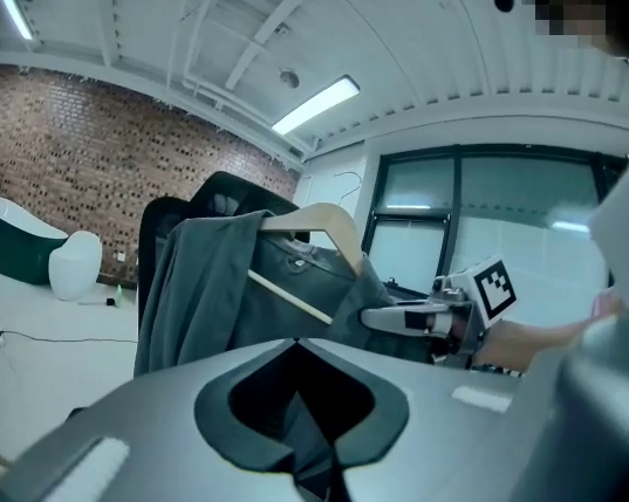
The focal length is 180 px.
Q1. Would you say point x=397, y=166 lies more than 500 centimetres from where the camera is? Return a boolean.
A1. false

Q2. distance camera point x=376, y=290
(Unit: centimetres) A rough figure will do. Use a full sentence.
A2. In this image, the depth of point x=376, y=290 is roughly 21 centimetres.

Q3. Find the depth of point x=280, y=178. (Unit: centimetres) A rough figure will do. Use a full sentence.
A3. Point x=280, y=178 lies at roughly 280 centimetres from the camera.

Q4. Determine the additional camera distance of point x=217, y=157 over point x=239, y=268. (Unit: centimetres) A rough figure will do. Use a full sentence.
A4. The camera's distance to point x=217, y=157 is greater than its distance to point x=239, y=268 by 187 centimetres.

